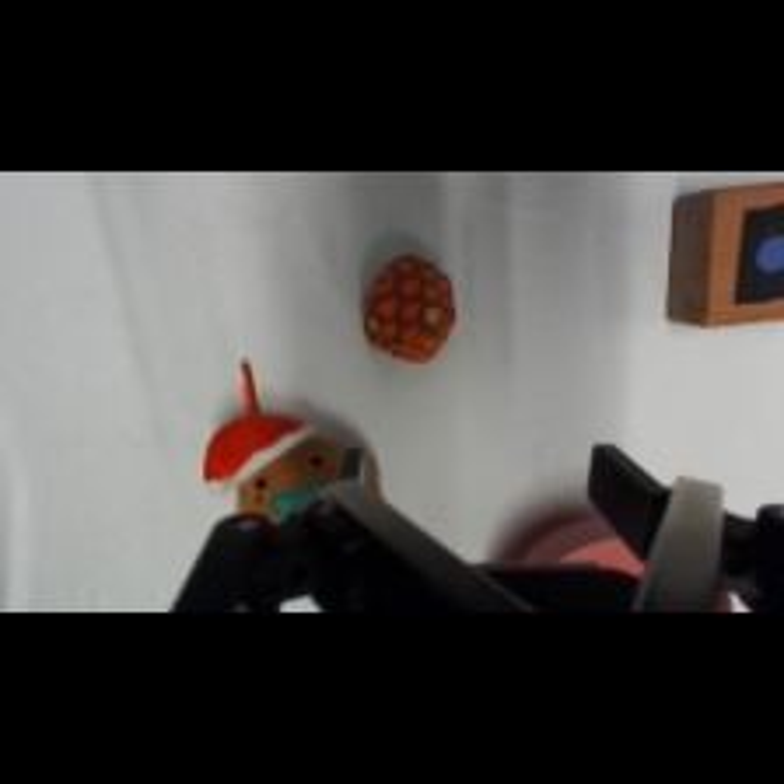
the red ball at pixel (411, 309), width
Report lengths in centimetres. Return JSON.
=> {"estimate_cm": 5.7}
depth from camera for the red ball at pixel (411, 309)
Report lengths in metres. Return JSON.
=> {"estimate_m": 0.259}
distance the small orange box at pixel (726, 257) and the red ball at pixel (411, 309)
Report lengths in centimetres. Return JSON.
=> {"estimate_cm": 21.2}
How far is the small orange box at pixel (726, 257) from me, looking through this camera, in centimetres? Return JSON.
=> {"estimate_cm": 27.7}
